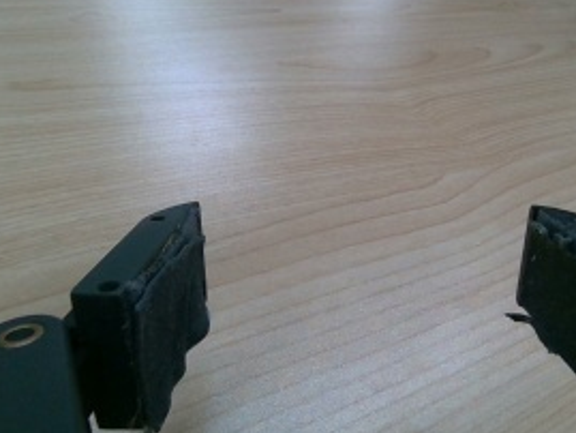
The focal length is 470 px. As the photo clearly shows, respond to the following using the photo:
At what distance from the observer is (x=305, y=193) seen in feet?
0.559

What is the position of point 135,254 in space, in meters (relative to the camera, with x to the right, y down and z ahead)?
(-0.024, 0.006, 0.077)

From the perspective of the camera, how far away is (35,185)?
6.13 inches

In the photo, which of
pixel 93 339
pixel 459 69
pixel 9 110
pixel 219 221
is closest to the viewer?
pixel 93 339

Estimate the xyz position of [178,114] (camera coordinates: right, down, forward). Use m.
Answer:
(-0.044, -0.041, 0.192)

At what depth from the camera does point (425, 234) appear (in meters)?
0.164

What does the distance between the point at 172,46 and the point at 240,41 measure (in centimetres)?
3.5

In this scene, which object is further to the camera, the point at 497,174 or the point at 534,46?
the point at 534,46

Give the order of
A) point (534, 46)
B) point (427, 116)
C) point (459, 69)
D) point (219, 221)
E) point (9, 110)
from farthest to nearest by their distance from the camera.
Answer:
point (534, 46) > point (459, 69) > point (427, 116) > point (9, 110) > point (219, 221)

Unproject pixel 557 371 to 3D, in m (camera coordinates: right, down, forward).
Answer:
(0.081, 0.046, 0.132)

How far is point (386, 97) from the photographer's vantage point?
0.225 meters

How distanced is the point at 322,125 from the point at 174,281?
0.443 ft

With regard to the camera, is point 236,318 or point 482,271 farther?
point 482,271

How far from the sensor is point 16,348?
0.063m

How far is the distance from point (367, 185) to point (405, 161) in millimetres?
26

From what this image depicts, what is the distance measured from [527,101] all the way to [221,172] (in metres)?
0.177

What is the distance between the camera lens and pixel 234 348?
0.125 metres

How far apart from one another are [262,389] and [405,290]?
0.056 m

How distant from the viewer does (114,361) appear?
0.068 metres

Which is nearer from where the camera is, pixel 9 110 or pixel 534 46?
pixel 9 110

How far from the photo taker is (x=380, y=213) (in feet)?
0.553

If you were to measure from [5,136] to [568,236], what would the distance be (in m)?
0.177

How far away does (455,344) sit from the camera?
13.5 centimetres
